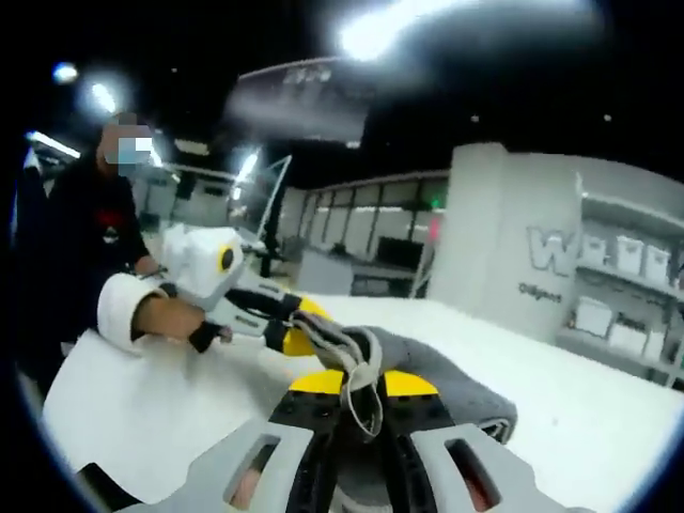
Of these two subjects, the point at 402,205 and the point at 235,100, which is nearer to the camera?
the point at 235,100

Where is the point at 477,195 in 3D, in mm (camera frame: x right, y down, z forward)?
(1443, -854, 2331)

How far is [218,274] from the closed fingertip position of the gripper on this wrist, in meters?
0.16

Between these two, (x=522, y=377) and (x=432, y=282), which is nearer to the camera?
(x=522, y=377)

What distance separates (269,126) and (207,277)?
603mm

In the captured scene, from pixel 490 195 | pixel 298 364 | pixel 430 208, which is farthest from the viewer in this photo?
pixel 430 208

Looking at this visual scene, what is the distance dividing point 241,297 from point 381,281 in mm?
2334

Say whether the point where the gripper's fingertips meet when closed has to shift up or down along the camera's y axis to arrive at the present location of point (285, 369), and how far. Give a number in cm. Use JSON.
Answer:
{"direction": "down", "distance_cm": 8.3}

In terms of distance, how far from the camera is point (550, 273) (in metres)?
1.73

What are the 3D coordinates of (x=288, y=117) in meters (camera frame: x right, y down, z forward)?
(-0.201, -0.446, 0.547)

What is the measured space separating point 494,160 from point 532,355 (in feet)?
8.37

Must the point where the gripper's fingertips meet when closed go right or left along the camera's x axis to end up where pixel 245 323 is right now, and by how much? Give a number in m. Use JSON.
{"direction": "left", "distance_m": 0.119}

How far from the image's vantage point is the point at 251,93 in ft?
1.87

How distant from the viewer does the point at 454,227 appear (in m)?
2.52

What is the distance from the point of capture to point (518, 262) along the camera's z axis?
2034 mm

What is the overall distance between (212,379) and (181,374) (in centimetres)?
4.0

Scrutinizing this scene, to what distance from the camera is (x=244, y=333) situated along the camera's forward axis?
0.630 ft

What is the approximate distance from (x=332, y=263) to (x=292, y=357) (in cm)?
210.0

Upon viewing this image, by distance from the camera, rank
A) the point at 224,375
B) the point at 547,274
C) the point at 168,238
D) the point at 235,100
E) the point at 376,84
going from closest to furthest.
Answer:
the point at 168,238 → the point at 224,375 → the point at 376,84 → the point at 235,100 → the point at 547,274

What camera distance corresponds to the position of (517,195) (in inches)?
81.25

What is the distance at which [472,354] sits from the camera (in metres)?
0.46

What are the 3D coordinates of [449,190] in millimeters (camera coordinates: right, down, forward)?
(1189, -967, 2601)

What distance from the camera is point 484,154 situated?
7.366 feet

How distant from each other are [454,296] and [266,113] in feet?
8.27

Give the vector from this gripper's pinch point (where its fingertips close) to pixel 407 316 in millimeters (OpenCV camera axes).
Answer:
(153, 102, 565)

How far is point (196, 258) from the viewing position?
0.552 ft

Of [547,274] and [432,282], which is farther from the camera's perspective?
[432,282]
